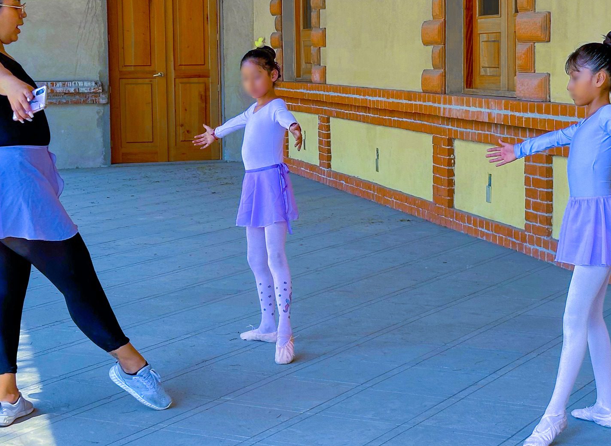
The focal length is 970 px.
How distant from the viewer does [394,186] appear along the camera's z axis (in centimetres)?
979

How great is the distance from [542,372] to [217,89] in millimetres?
10013

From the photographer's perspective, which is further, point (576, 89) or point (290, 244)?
point (290, 244)

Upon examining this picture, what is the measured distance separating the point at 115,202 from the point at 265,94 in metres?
5.76

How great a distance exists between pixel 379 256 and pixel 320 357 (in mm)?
2490

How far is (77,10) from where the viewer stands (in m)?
13.1

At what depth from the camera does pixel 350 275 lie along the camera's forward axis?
6.71m

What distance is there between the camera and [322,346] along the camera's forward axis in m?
5.08

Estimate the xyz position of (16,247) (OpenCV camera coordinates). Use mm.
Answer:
(-1172, 100, 3939)

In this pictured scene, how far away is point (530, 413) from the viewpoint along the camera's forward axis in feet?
13.3

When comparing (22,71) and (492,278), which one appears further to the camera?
(492,278)

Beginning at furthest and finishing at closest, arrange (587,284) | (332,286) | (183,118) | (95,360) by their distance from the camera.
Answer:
1. (183,118)
2. (332,286)
3. (95,360)
4. (587,284)

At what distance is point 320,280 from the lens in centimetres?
656

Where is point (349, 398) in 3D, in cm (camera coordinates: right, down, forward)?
(19, 77, 428)

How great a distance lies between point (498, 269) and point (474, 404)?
2758mm

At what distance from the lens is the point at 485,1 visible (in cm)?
830

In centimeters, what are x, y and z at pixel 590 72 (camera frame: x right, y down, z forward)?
(110, -58, 371)

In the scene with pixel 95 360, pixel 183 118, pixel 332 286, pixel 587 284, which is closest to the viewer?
pixel 587 284

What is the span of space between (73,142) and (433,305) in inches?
339

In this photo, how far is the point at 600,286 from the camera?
3.75 m

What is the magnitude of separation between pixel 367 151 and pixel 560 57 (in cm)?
383

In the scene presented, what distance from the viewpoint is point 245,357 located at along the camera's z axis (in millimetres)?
4918

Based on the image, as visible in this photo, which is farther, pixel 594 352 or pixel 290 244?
pixel 290 244
